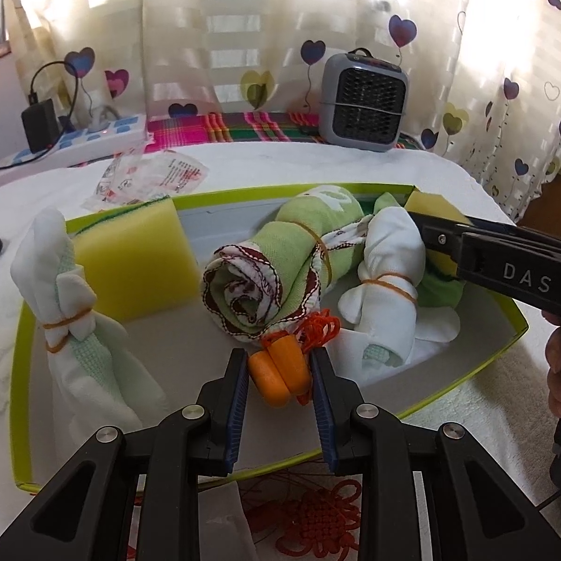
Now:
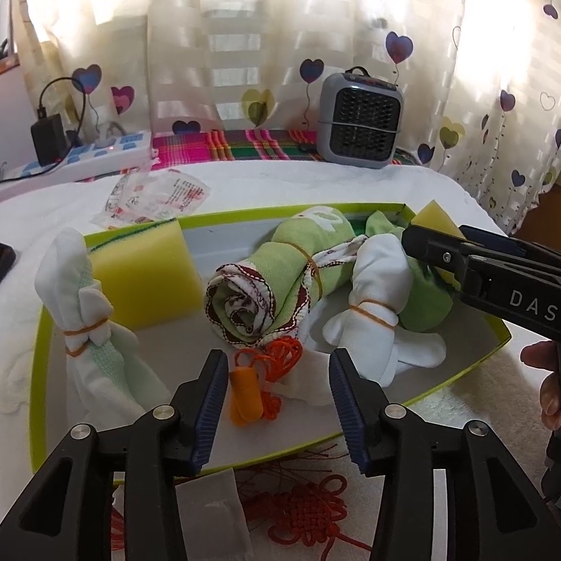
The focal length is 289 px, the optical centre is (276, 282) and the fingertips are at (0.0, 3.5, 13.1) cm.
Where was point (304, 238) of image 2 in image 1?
[311, 217]
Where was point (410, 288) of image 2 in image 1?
[424, 266]
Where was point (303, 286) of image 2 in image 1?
[312, 269]
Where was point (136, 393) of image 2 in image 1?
[127, 394]
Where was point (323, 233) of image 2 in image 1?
[331, 213]
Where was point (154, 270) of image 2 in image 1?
[145, 253]
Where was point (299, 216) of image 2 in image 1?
[305, 195]
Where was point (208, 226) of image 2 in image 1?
[206, 206]
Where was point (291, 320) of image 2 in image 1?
[300, 307]
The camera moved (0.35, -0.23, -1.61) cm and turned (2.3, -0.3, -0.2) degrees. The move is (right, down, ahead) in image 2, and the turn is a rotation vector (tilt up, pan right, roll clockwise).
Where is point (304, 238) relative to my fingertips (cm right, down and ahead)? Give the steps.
In image 1: (311, 217)
Lens distortion: small
With the camera's turn undone = (311, 217) rotated by (-2.3, 0.3, 0.2) degrees = (312, 229)
Disparity in y = 229 − 238 = -9 px, too small to triangulate
Depth ≈ 16.3 cm
Right of the camera = (x − centre x) × depth ÷ focal length = (304 − 276) × 16.3 ÷ 289 = 1.6 cm
Down from the camera = (y − centre y) × depth ÷ focal length = (238 − 282) × 16.3 ÷ 289 = -2.5 cm
Offset = (right, down, depth) − fingertips = (1.6, -2.5, 16.3) − (0.0, 3.5, 13.1) = (1.6, -6.0, 3.2) cm
If I closed now, would that point be between the fingertips? no
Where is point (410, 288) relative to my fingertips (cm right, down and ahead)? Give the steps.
In image 1: (424, 266)
Lens distortion: too large to triangulate
Depth ≈ 15.2 cm
Right of the camera ≈ 7.6 cm
Down from the camera ≈ 0.4 cm
Offset = (right, down, depth) − fingertips = (7.6, 0.4, 15.2) − (0.0, 3.5, 13.1) = (7.6, -3.1, 2.1) cm
If I closed now, would that point be between the fingertips? no
